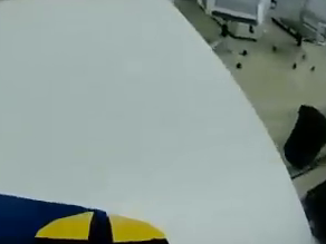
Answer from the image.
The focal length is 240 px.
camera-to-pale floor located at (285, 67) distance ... 2.208 m
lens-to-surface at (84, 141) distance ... 0.271 m
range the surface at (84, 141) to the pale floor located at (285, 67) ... 2.461 m
